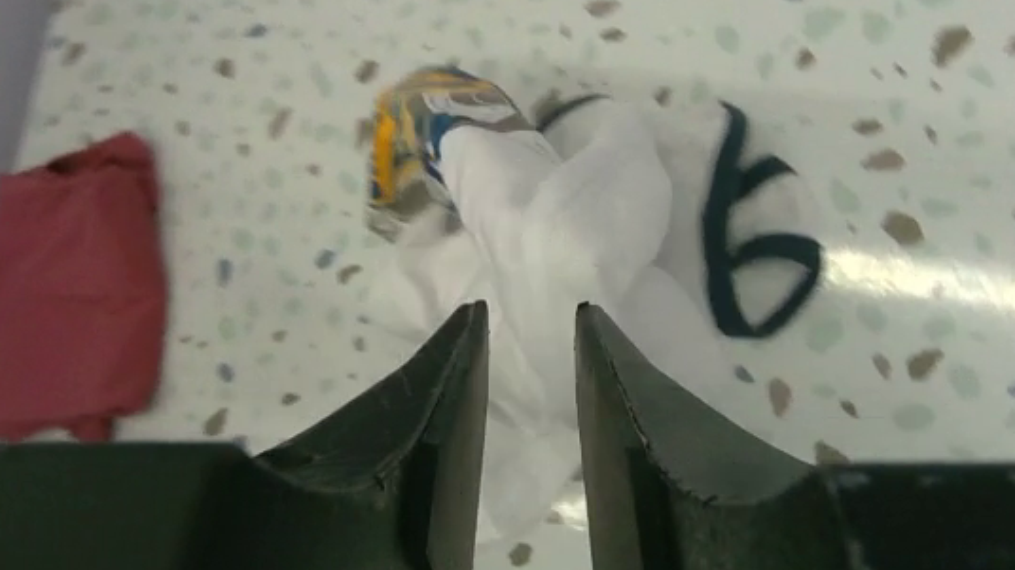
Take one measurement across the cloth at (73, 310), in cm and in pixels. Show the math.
Physical size ≈ 21.8 cm
Endpoints: (57, 427), (96, 144)
Size in pixels = √((96 − 57)² + (427 − 144)²) = 286 px
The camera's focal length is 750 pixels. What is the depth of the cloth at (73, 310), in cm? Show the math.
Depth = focal length × physical size / size in pixels = 750 × 21.8 / 286 = 57.2 cm
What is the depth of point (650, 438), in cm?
8.0
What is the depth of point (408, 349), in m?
0.485
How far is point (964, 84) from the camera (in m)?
0.391
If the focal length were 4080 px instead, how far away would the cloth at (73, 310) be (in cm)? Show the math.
Depth = focal length × physical size / size in pixels = 4080 × 21.8 / 286 = 311.0 cm
